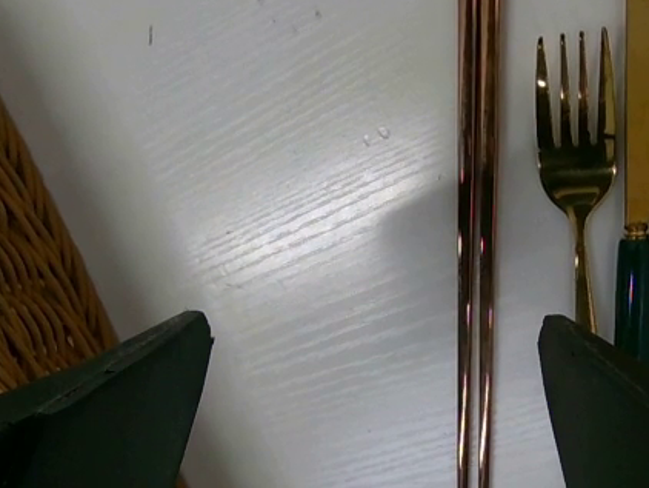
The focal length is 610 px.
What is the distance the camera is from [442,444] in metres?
0.22

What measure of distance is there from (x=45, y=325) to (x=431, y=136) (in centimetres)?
16.0

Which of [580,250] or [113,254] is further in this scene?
[113,254]

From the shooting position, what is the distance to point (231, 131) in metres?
0.23

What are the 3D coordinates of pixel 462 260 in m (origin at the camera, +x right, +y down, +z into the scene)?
(0.048, 0.006, 0.206)

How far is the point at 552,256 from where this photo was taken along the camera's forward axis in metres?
0.20

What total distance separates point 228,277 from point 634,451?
7.05 inches

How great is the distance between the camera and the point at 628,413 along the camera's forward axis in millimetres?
88

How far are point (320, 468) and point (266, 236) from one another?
0.10 meters

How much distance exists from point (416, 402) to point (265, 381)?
0.204 feet

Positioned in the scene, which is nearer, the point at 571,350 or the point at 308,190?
the point at 571,350

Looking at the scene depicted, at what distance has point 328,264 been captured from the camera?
226 millimetres

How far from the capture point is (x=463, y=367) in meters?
0.21

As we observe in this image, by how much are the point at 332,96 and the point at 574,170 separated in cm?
8.6

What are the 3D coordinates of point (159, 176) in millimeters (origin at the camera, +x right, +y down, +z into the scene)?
(-64, -26, 245)

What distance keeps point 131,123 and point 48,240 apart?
0.193ft

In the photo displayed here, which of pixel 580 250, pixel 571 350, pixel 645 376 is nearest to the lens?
pixel 645 376

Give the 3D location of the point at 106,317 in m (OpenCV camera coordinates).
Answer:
(-0.091, 0.031, 0.267)

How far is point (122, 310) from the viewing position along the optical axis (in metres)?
0.27

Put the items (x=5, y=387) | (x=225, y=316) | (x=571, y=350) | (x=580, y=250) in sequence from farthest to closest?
(x=225, y=316)
(x=5, y=387)
(x=580, y=250)
(x=571, y=350)

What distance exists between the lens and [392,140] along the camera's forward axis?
0.681ft

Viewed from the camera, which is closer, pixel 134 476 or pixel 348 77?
pixel 134 476

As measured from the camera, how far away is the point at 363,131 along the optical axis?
0.21 m
